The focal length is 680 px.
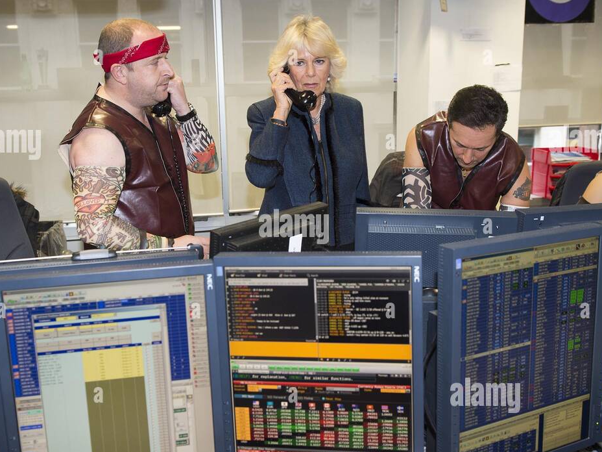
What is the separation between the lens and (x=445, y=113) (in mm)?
2843

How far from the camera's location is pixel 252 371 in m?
1.41

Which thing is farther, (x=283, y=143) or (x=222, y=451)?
(x=283, y=143)

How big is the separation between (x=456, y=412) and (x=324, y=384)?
0.28 meters

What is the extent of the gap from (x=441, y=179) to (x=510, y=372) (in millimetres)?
1306

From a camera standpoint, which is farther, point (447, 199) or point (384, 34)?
point (384, 34)

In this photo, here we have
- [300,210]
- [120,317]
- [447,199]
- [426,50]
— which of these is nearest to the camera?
[120,317]

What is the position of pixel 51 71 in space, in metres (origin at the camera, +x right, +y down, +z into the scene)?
(-1.69, -1.04, 4.67)

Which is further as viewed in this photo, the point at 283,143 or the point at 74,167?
the point at 283,143

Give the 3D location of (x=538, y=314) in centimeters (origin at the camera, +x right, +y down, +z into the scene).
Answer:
(52, 19, 149)

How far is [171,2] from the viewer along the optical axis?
4746 millimetres

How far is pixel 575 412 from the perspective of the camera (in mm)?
1592

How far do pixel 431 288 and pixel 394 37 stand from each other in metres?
3.81

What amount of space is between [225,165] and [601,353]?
3649mm

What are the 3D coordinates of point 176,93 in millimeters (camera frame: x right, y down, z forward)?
(-464, -491, 2575)

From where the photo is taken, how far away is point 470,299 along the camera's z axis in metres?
1.39

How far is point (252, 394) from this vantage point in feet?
4.65

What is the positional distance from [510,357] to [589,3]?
496 cm

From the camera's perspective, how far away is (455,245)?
4.51 ft

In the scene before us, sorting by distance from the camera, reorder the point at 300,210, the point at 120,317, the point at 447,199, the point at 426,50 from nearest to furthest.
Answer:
the point at 120,317 → the point at 300,210 → the point at 447,199 → the point at 426,50

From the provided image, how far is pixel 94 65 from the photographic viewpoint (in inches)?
185

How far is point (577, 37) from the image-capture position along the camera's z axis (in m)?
5.62

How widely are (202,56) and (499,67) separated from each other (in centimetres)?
203
